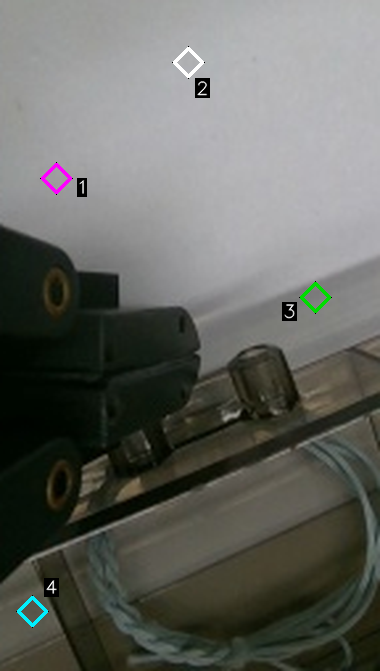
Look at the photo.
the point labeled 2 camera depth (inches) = 4.4
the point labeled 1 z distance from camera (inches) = 4.4
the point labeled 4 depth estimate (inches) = 4.9
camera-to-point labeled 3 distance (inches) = 4.9
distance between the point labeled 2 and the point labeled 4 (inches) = 4.6
